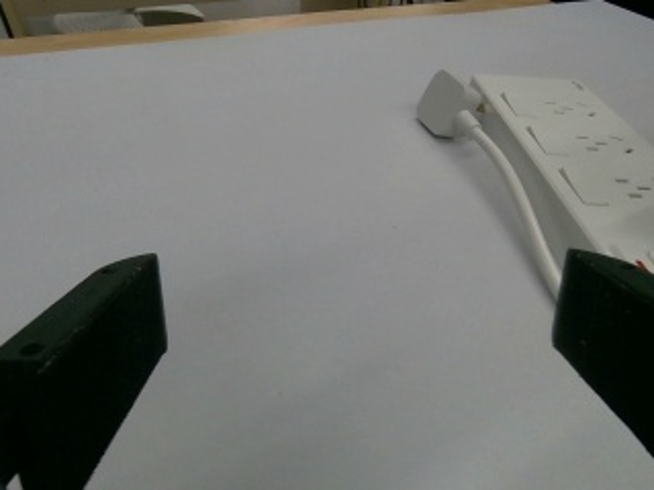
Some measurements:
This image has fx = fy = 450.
In this photo, does the strip at 585,154 lie less than 39 cm from the point the shot was taken from?

yes

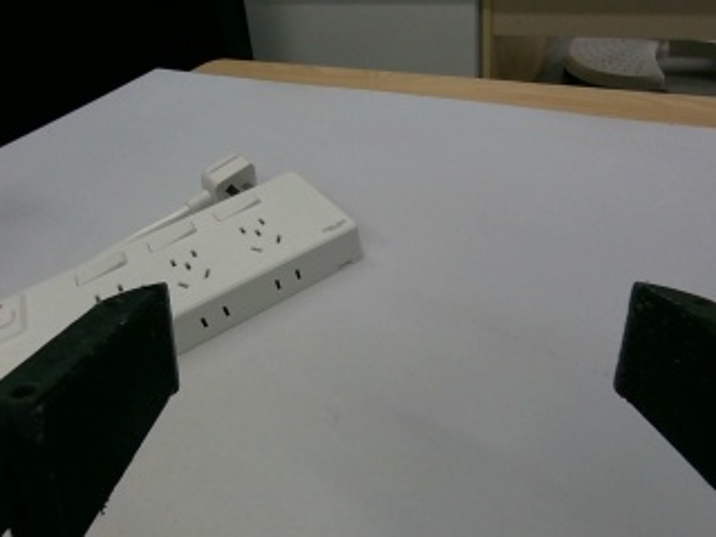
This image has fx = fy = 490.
In this photo, does the strip at 202,274 lie less than 50 cm from the point the shot was taken from?

yes

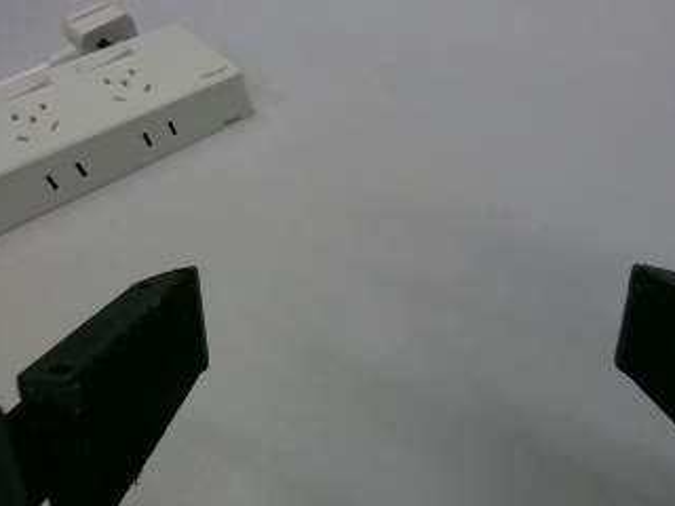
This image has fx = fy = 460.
In this photo, does the strip at 60,127 lie less than 14 cm from the point the shot was taken from?

no

